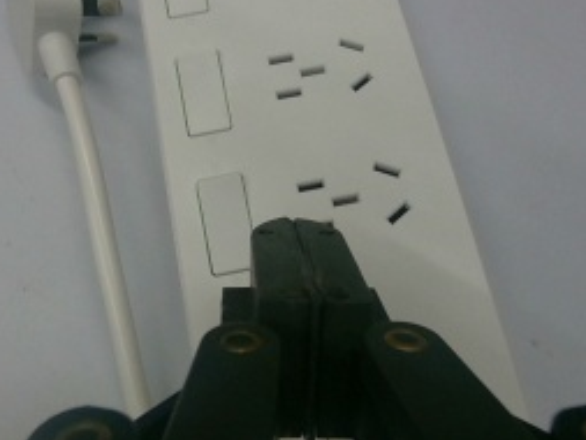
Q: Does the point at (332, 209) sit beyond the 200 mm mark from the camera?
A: No
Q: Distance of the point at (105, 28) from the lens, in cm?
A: Roughly 18.9 cm.
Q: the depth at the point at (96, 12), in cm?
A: I'd estimate 17.4 cm.
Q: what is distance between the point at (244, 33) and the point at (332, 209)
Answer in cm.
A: Roughly 6.5 cm.
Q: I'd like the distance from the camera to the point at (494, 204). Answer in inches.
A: It's 6.9 in away.
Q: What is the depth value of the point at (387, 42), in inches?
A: I'd say 6.4 in.
